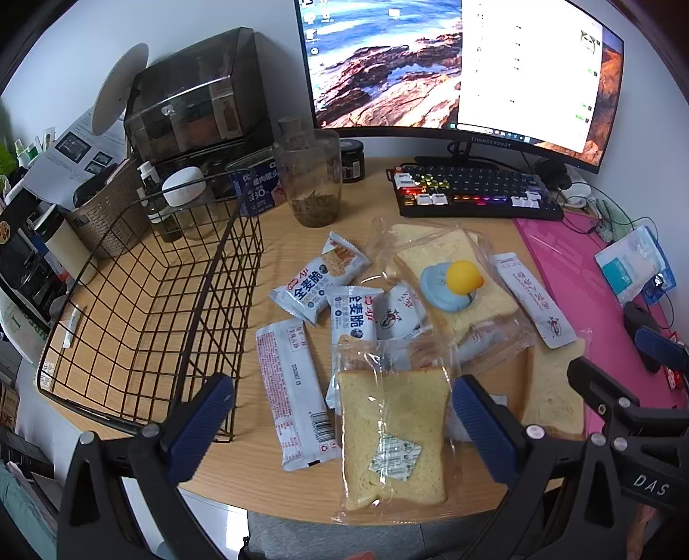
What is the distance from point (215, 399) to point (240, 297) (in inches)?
8.93

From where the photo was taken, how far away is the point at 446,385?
0.570ft

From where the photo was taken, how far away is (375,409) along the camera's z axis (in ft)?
0.556

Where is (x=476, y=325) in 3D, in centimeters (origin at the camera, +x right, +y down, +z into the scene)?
(11.5, 2.7, 20.2)

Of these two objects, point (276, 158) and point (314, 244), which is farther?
point (314, 244)

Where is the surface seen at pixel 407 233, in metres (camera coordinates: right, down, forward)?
(0.078, -0.069, 0.299)

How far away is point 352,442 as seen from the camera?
6.38 inches

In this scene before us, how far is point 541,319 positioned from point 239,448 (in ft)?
1.053

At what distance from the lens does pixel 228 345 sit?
26.2 centimetres

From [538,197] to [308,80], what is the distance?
41.4 centimetres

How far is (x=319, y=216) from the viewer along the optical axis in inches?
13.89

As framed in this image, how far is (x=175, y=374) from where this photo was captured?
0.788 ft

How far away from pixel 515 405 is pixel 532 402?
0.021m

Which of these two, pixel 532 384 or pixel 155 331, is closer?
pixel 532 384

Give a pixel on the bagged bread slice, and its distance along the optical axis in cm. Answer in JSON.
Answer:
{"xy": [392, 435], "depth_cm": 15.9}

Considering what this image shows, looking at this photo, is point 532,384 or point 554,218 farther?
point 554,218

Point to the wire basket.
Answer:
(142, 301)

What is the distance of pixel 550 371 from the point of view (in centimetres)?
18.5

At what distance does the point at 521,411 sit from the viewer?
0.177m
